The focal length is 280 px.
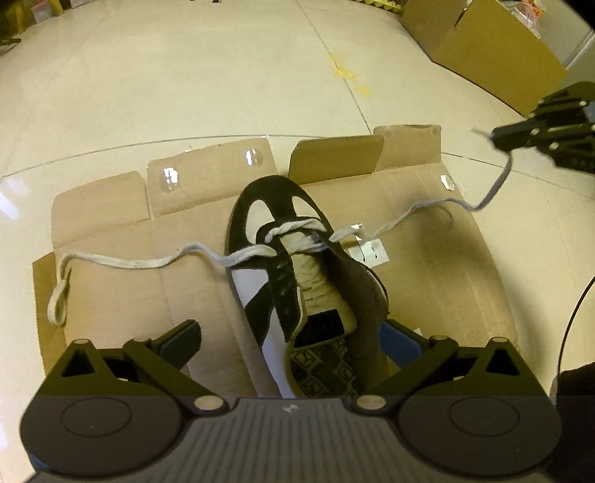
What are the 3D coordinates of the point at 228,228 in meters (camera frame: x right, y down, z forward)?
(-0.061, -0.027, 0.269)

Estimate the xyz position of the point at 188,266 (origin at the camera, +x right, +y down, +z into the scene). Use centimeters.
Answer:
(-10.0, 1.0, 26.0)

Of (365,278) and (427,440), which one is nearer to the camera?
(427,440)

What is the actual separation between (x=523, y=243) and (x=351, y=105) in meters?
0.42

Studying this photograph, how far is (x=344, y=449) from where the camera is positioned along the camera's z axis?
43mm

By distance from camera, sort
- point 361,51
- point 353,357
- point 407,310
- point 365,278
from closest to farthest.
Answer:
1. point 365,278
2. point 353,357
3. point 407,310
4. point 361,51

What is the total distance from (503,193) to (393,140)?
31.9cm

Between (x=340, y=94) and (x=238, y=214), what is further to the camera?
(x=340, y=94)

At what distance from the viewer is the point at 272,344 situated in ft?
0.61

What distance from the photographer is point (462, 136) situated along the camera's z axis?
0.47 m

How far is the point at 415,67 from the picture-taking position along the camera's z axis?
55.8 centimetres

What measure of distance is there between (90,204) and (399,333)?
0.32 meters

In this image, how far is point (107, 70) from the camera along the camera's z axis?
0.35 m

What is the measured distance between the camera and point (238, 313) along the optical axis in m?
0.25

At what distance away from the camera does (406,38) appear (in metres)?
0.66

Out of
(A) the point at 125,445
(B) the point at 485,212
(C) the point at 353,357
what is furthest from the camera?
(B) the point at 485,212

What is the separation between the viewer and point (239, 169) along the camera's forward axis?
0.29 meters

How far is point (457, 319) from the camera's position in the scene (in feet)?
0.99

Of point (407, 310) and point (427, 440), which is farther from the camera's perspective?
point (407, 310)

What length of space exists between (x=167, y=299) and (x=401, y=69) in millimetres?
696

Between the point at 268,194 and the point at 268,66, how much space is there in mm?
325

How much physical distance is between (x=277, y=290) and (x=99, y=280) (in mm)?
191

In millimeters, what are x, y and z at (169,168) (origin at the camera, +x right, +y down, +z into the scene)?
(-132, -96, 271)
